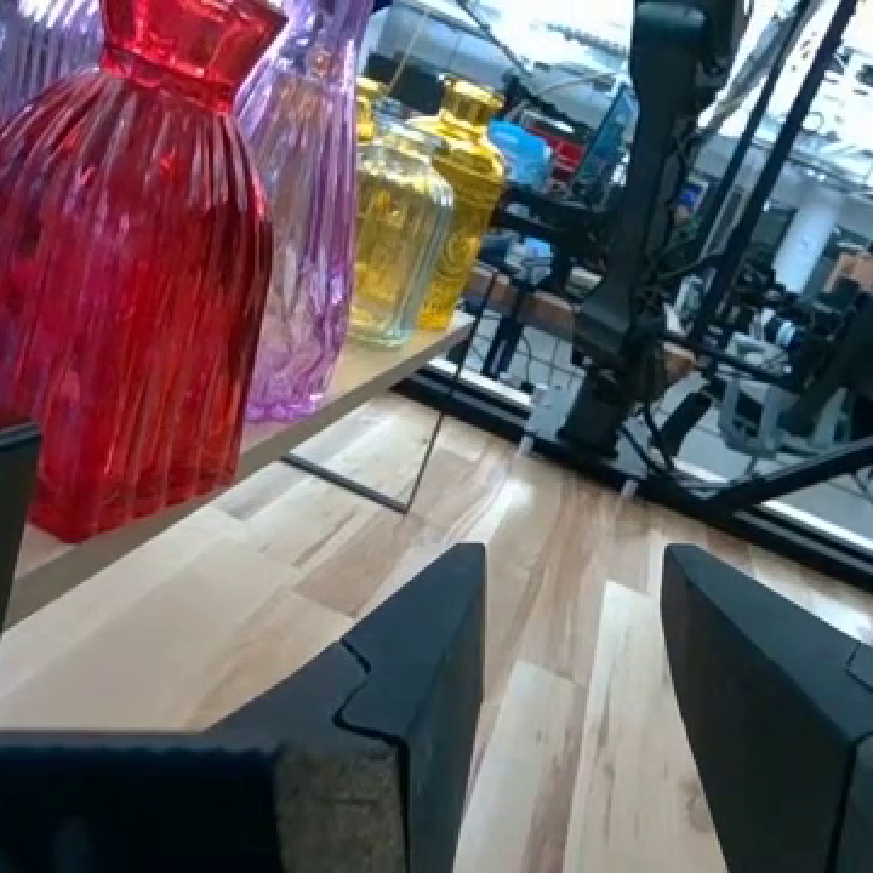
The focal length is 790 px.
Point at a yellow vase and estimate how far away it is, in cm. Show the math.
Location: (469, 161)
Opposite edges: (455, 78), (464, 284)
Span in pixels = √((464 - 455)² + (284 - 78)²) = 206 px
Actual span ≈ 10.4 cm
Depth = focal length · actual span / span in pixels = 790 · 10.4 / 206 = 39.9 cm
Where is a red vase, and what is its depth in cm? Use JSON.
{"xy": [98, 314], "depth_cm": 15.3}
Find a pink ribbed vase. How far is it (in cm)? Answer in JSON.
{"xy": [297, 98], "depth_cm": 22.2}
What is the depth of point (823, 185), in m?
4.41
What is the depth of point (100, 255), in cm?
15.1
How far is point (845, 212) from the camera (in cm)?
437.6
